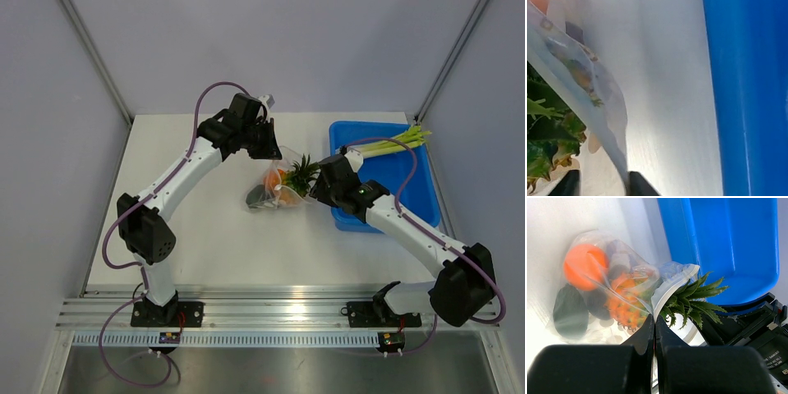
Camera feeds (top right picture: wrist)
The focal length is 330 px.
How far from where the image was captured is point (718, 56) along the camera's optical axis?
156mm

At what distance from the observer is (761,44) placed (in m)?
0.26

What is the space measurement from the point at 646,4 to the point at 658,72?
0.191 feet

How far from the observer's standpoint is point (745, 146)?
0.497 ft

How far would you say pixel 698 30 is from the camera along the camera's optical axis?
0.28m

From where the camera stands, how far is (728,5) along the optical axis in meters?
0.15

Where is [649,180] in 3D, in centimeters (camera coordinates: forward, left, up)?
(29.3, 0.8, -7.4)

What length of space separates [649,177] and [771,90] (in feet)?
0.40

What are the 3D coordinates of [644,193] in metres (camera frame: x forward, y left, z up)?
(0.110, 0.004, -0.032)

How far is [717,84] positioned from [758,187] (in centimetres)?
5.0

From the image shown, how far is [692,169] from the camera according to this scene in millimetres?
284

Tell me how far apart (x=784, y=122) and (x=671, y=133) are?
8.6 cm

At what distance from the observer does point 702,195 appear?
0.28m

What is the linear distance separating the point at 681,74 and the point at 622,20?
0.229 ft

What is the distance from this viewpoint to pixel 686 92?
0.28 meters

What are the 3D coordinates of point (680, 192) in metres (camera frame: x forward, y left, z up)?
(0.287, -0.020, -0.082)

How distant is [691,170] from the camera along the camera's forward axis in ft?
0.93
